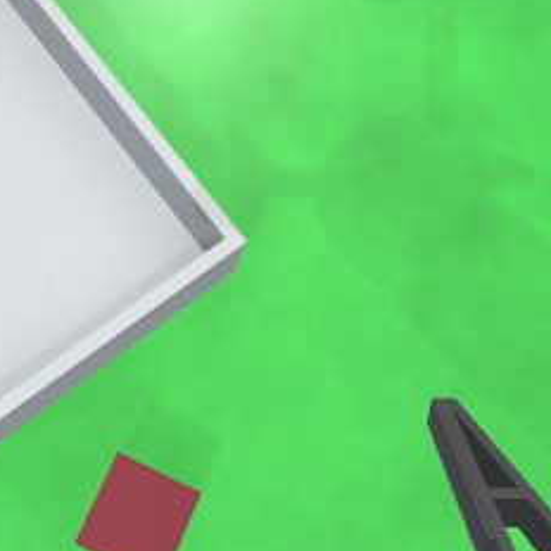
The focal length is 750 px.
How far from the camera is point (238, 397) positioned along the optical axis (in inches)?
14.34

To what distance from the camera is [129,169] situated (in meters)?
0.381

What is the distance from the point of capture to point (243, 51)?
414 millimetres

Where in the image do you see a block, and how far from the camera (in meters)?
(138, 518), 0.306 meters

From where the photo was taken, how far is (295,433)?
365 mm
